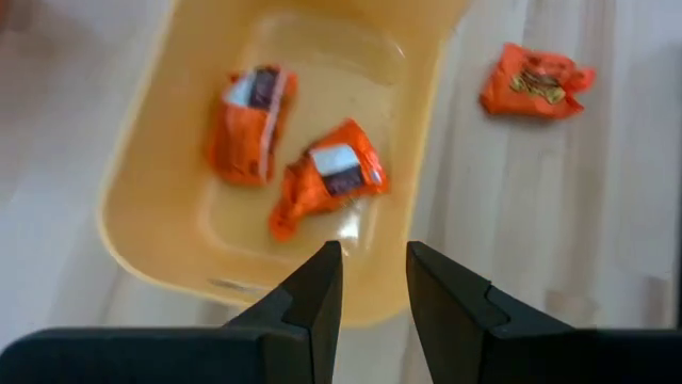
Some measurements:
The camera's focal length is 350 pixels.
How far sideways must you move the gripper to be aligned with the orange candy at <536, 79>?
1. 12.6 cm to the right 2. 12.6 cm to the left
1.
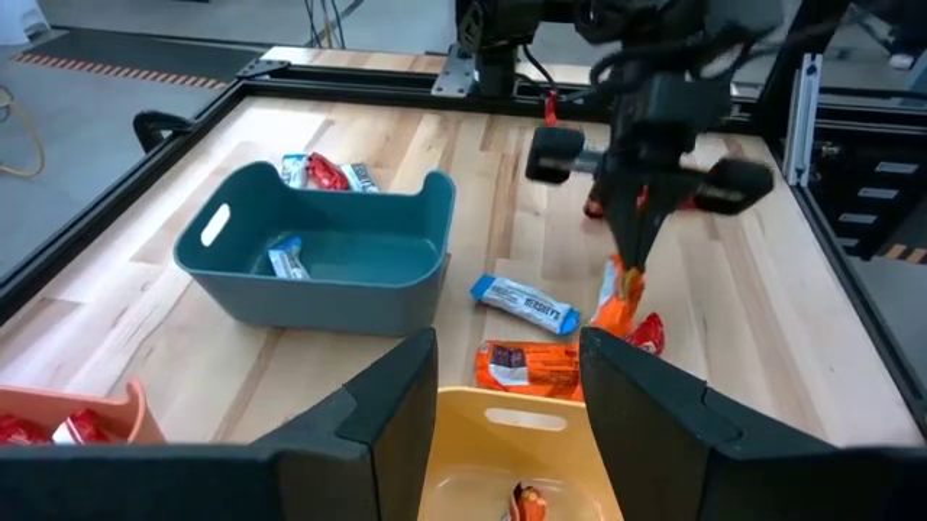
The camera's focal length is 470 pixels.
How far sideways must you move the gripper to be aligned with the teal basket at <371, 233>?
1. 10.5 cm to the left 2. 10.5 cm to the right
1.
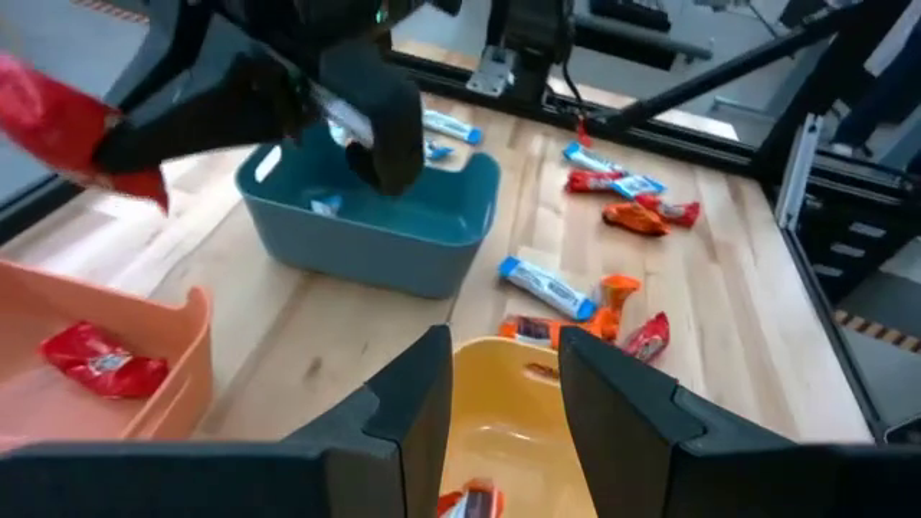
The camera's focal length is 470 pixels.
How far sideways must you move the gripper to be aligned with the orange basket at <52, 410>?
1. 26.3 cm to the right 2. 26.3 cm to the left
2.
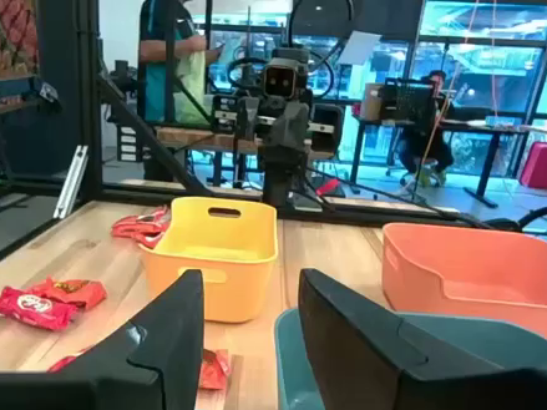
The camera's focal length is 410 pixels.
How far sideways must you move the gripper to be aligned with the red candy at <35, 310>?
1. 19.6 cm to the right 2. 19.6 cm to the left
2.
